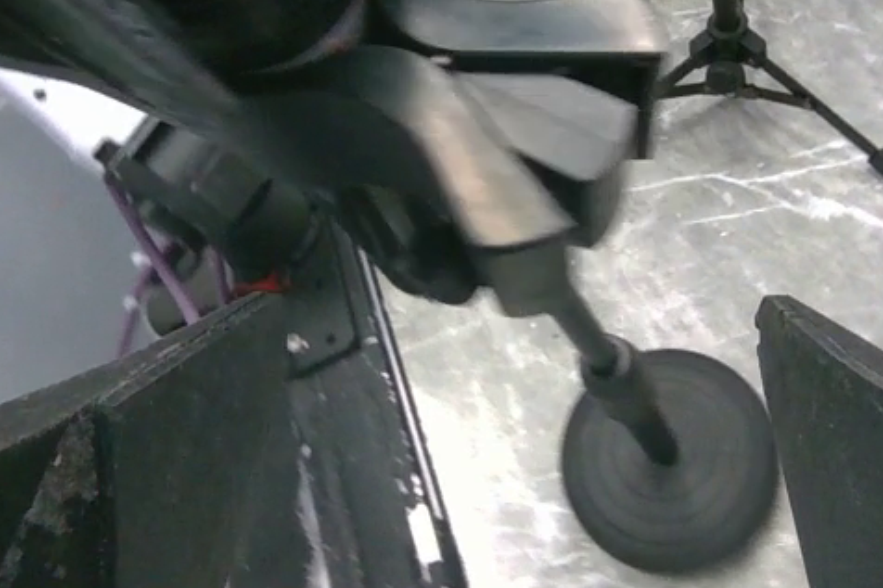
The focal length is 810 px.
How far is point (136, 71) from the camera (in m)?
0.109
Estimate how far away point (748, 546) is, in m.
0.388
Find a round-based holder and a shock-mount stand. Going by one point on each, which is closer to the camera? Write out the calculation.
Round-based holder: at (674, 520), depth: about 38.8 cm
Shock-mount stand: at (728, 49), depth: about 45.1 cm
Depths: 38.8 < 45.1
Closer to the camera: round-based holder
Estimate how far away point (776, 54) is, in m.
0.518
